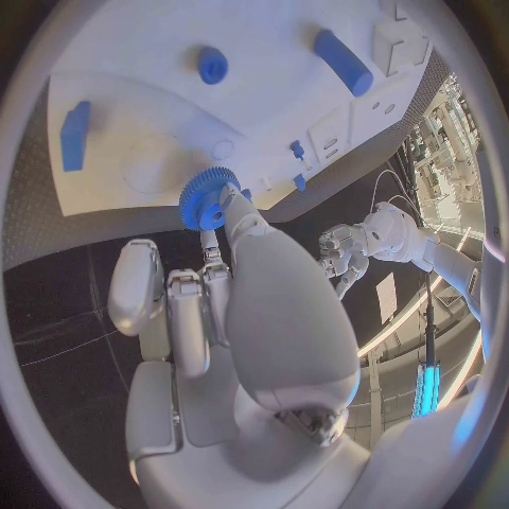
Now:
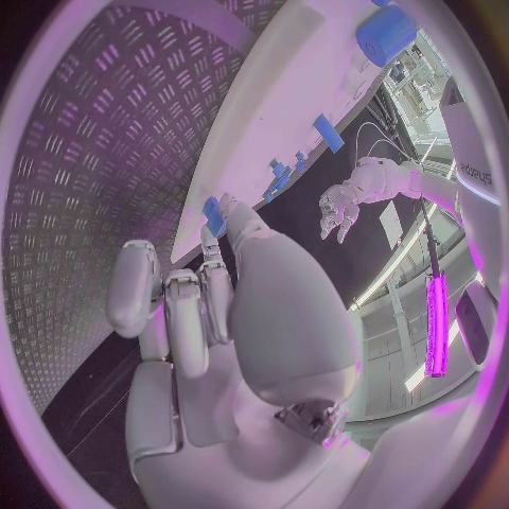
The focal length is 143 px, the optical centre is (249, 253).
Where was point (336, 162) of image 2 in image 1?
[344, 213]
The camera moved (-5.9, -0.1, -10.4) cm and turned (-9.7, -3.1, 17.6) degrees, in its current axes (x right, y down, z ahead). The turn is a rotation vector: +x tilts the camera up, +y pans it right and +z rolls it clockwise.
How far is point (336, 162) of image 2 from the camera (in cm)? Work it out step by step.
Match in image 1: (344, 213)
Lens distortion: too large to triangulate
Depth ~ 69.1 cm
